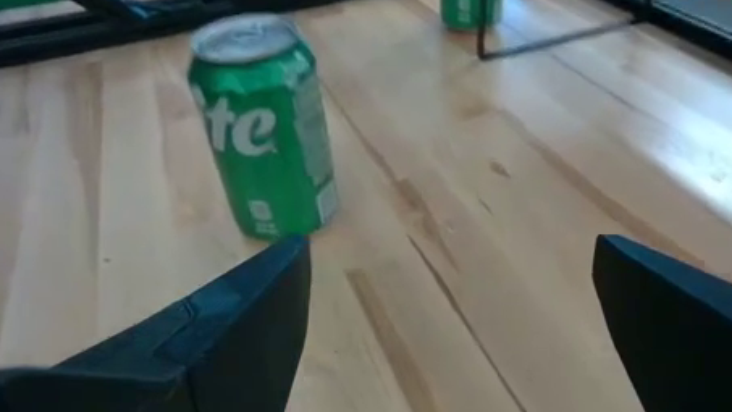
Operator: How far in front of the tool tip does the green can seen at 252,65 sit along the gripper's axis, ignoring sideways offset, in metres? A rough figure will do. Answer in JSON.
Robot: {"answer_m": 0.16}
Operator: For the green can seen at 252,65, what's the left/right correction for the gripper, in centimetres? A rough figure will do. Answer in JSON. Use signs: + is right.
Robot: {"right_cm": -9}
